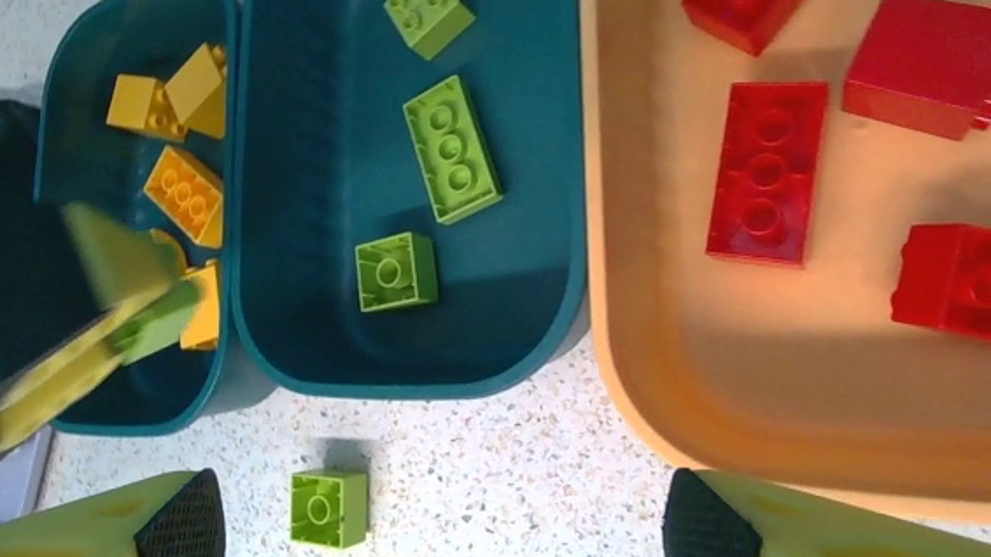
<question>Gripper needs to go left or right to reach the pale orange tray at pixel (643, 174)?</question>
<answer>Right.</answer>
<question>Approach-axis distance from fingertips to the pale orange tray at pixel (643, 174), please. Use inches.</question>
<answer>7.0 inches.</answer>
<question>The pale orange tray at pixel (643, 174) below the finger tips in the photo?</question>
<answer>No.</answer>
